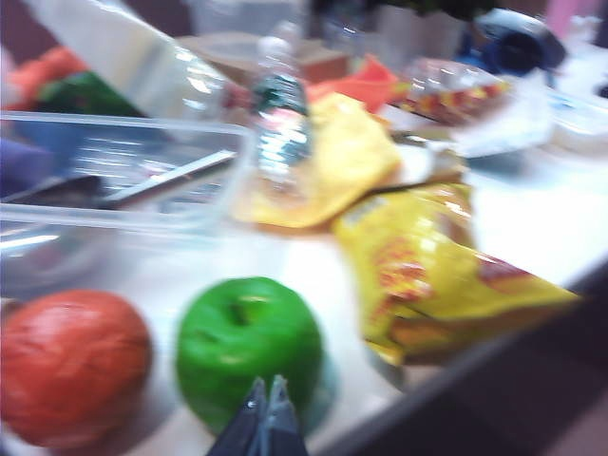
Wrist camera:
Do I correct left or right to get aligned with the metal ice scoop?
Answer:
Left
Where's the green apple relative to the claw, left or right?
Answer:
Left
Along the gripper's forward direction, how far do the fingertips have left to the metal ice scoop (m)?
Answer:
Roughly 0.229 m
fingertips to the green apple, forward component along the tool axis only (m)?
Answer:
Roughly 0.088 m
